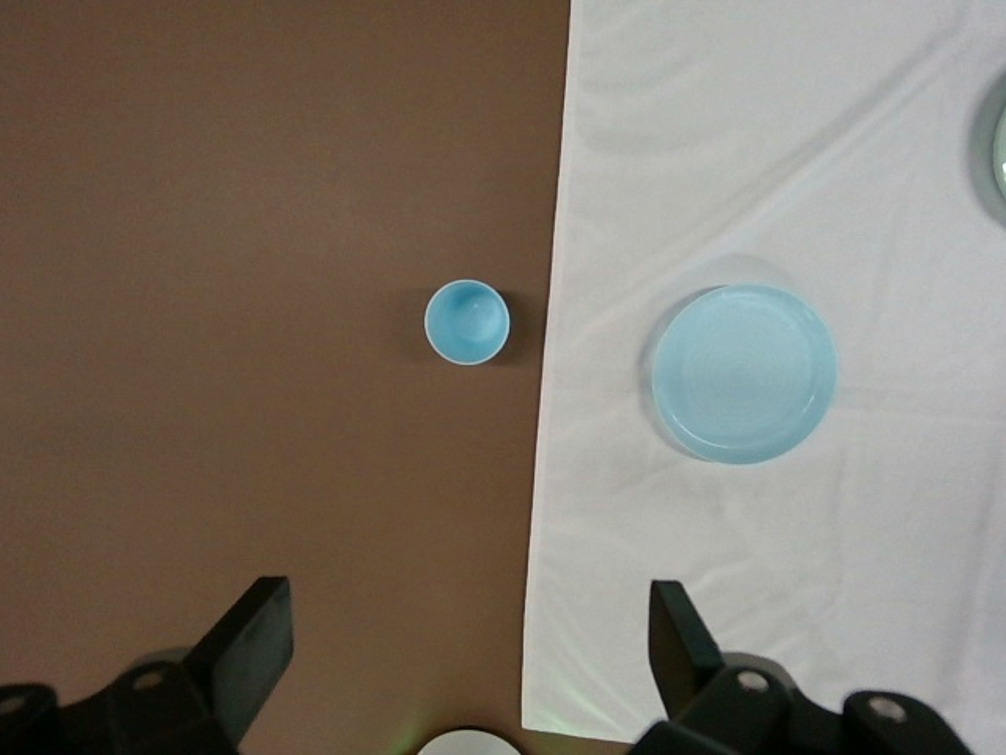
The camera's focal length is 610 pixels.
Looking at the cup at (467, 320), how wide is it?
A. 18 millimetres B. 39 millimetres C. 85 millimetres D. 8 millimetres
C.
